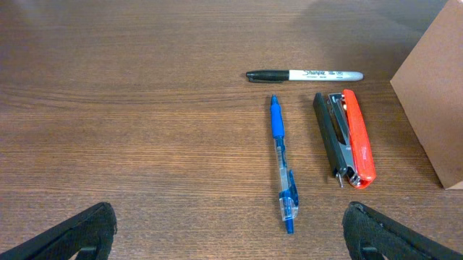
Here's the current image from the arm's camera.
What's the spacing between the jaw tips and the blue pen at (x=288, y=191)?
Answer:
11.8 centimetres.
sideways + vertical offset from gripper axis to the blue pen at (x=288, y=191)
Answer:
Right: 4.9 centimetres; down: 6.3 centimetres.
